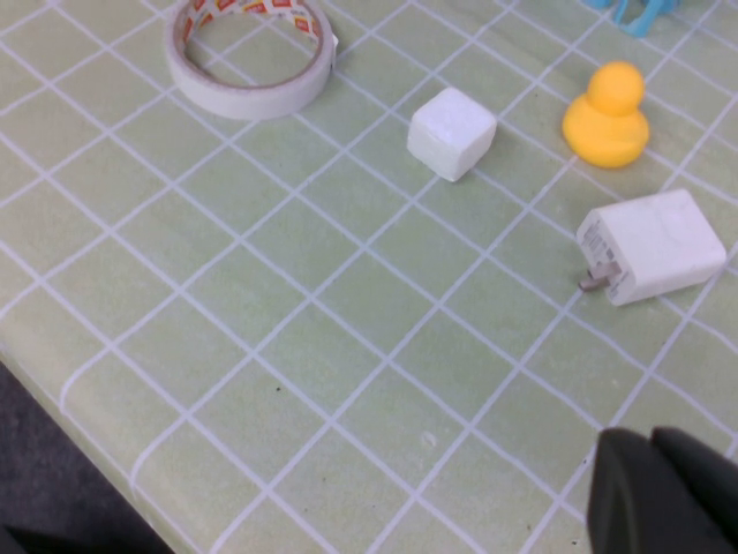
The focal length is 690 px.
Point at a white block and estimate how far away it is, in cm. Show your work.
Position in the image: (452, 129)
Edges: (426, 163), (475, 100)
Span in pixels = sqrt((475 - 426)^2 + (163 - 100)^2) = 80 px
True span: about 4.2 cm
Depth = focal length * true span / span in pixels = 690 * 4.2 / 80 = 36.2 cm
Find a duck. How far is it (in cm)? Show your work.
Position in the image: (605, 127)
Edges: (584, 94), (647, 142)
Span in pixels = sqrt((647 - 584)^2 + (142 - 94)^2) = 79 px
True span: about 4.4 cm
Depth = focal length * true span / span in pixels = 690 * 4.4 / 79 = 38.4 cm
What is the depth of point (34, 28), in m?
0.42
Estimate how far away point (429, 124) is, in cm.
37.4
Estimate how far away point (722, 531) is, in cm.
8.4
